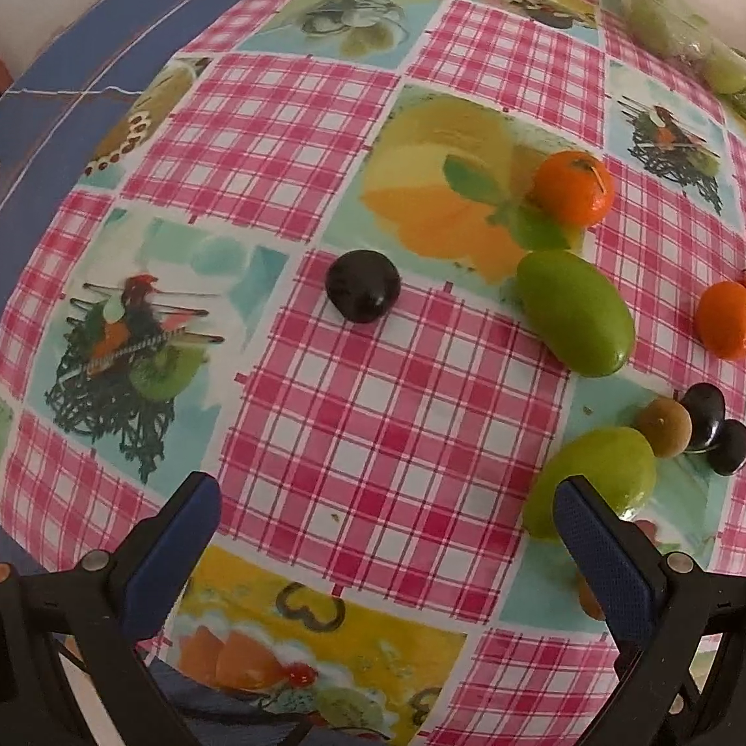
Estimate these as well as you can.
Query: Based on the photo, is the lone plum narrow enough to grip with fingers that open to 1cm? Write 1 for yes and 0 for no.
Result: 0
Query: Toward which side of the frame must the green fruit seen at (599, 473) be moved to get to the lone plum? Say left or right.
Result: Left
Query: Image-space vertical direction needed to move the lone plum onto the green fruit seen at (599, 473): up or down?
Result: Down
